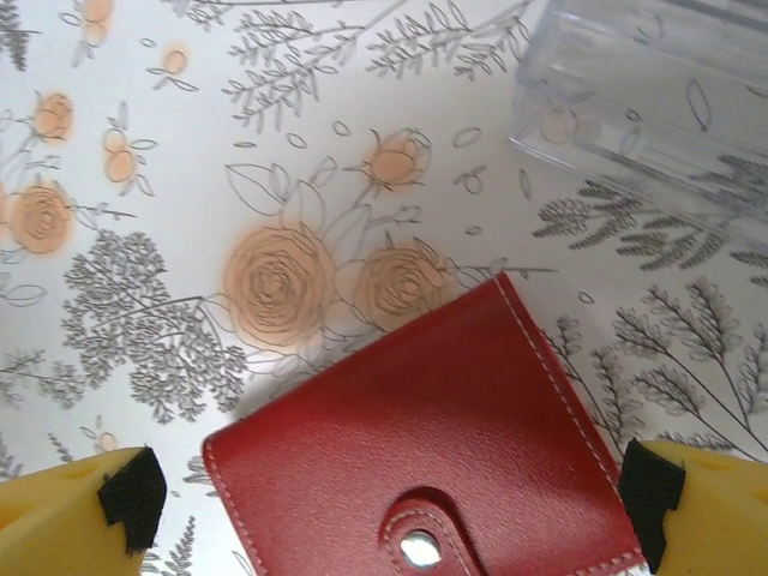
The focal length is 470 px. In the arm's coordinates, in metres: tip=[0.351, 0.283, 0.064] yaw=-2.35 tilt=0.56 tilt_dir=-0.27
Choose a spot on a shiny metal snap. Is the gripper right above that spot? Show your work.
Shiny metal snap: at (420, 549)
Where the gripper would land: (425, 428)
Gap right in the image: about -0.002 m
Gap up in the image: about -0.030 m
Image right, in the arm's axes = (cos(yaw), sin(yaw)) = (cos(-2.35), sin(-2.35)) = (-0.703, -0.711)
Image up, in the arm's axes = (-sin(yaw), cos(yaw)) = (0.711, -0.703)
Move = gap right * image right + gap up * image up = -0.002 * (-0.703, -0.711) + (-0.030) * (0.711, -0.703) = (-0.020, 0.023) m
Goal = tip + move = (0.351, 0.283) + (-0.020, 0.023) = (0.331, 0.306) m
Length of the move = sqrt((-0.020)^2 + 0.023^2) = 0.030 m
Lined up (within 0.02 m)? 0.030 >= 0.02, so no
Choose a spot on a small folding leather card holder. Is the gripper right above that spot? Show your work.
Small folding leather card holder: at (444, 453)
Where the gripper would land: (425, 428)
Gap right in the image: about 0.004 m
Gap up in the image: about -0.006 m
Image right, in the arm's axes = (cos(yaw), sin(yaw)) = (cos(-2.35), sin(-2.35)) = (-0.703, -0.711)
Image up, in the arm's axes = (-sin(yaw), cos(yaw)) = (0.711, -0.703)
Move = gap right * image right + gap up * image up = 0.004 * (-0.703, -0.711) + (-0.006) * (0.711, -0.703) = (-0.007, 0.001) m
Goal = tip + move = (0.351, 0.283) + (-0.007, 0.001) = (0.344, 0.284) m
Length of the move = sqrt((-0.007)^2 + 0.001^2) = 0.007 m
Lined up (within 0.02 m)? 0.007 < 0.02, so yes
